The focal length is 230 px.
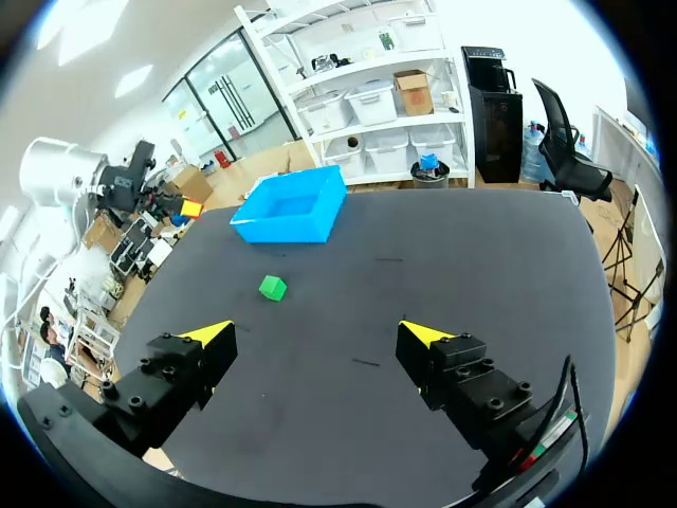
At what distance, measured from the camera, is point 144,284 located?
258.8cm

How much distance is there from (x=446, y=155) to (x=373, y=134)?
54.1 centimetres

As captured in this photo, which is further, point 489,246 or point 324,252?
point 324,252

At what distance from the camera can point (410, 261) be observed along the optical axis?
0.320 metres

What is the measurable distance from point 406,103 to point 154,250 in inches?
118.35

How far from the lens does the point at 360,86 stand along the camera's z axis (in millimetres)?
1249

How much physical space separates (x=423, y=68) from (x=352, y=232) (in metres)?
1.574

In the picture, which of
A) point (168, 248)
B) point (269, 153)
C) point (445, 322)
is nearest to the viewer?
point (445, 322)

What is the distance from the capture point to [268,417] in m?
0.231

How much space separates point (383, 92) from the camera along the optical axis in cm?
101.4

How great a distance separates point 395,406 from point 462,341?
19.1 cm

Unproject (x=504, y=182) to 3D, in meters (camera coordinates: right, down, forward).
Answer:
(1.321, -0.482, 1.223)

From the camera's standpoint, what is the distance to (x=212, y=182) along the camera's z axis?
12.141 ft

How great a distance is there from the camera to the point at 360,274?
1.125ft

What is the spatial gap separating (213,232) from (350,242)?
471 mm

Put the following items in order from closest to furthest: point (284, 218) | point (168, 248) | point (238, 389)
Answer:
1. point (238, 389)
2. point (284, 218)
3. point (168, 248)

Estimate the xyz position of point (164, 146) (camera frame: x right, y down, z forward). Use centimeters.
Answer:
(-376.3, -234.7, 380.6)

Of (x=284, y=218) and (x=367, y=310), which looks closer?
(x=367, y=310)

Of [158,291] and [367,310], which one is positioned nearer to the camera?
[367,310]

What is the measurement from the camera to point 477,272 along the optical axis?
0.261 m

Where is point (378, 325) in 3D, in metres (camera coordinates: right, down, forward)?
(0.068, 0.102, 0.275)

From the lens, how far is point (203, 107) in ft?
10.620

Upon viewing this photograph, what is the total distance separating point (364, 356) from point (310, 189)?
400 millimetres
